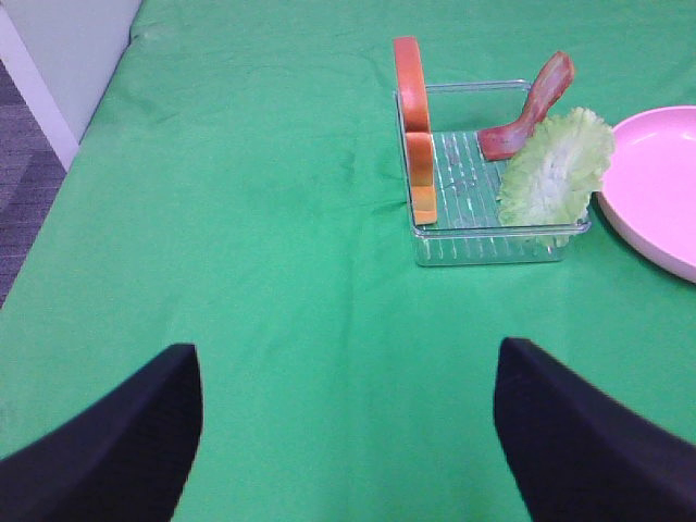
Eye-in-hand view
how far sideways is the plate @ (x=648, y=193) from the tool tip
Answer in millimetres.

271 millimetres to the right

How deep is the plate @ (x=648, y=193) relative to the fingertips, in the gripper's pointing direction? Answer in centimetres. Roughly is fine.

around 35 centimetres

